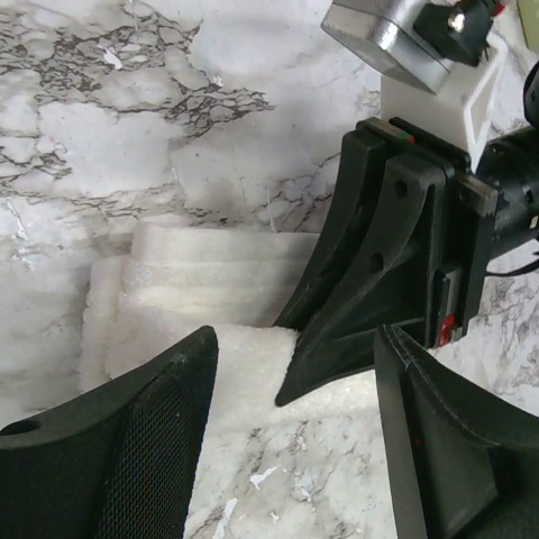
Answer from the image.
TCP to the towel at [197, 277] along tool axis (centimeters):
6.4
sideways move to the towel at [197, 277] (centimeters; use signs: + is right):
-4.9
